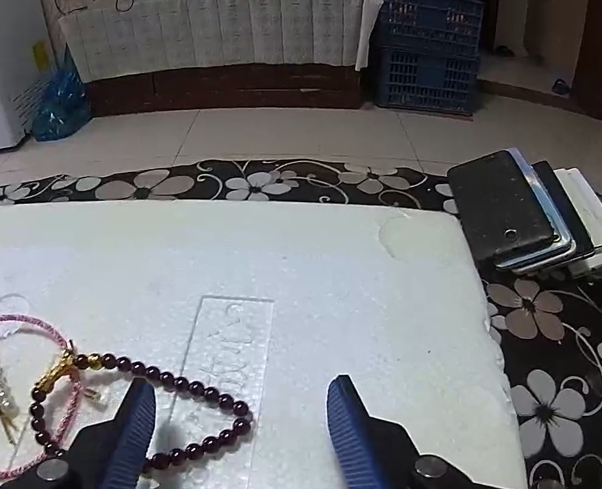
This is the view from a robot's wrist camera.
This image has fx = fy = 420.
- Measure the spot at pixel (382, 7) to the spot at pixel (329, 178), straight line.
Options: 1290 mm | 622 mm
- 1290 mm
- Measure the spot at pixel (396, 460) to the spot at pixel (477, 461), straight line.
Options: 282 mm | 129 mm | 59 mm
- 59 mm
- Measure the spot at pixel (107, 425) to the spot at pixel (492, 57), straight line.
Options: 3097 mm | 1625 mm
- 3097 mm
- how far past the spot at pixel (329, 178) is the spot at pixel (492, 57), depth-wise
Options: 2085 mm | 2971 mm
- 2085 mm
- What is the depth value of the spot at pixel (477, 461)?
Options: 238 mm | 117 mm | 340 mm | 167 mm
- 117 mm
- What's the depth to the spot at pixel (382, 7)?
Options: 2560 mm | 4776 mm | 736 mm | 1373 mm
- 1373 mm
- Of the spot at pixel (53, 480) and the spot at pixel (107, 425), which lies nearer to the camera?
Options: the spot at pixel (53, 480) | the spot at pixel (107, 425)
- the spot at pixel (53, 480)
